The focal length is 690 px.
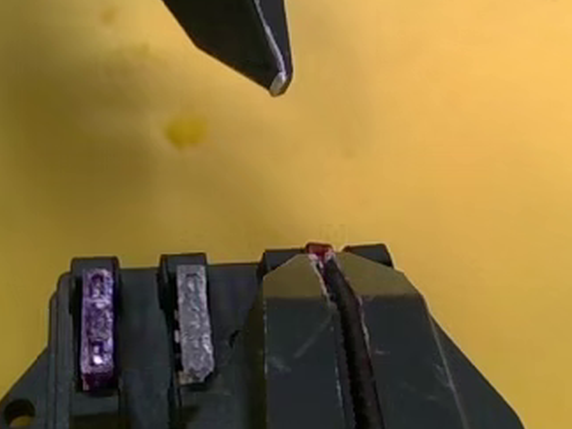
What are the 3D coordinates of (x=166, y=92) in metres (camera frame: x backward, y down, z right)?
(-0.185, -0.033, -0.032)

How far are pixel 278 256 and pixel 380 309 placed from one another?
2.00 inches

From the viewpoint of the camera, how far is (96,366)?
4.04 inches

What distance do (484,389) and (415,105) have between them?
138mm

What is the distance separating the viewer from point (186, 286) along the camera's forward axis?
11.5cm

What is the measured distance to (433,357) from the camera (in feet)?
0.233

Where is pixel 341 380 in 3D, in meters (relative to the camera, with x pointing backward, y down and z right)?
(-0.067, 0.016, 0.005)

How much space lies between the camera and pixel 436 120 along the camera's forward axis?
0.638ft

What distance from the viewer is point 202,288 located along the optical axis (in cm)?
11.5

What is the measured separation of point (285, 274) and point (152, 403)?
0.104 ft

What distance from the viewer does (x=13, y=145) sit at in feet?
0.537

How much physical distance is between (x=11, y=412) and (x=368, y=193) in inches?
3.75

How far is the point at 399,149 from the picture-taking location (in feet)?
0.607

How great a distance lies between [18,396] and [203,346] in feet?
0.131

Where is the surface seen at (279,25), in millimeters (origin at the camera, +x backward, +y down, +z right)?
(-141, -38, -1)

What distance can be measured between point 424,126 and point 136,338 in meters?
0.111

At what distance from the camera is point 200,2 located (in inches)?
6.05

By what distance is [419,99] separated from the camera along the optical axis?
0.655 ft
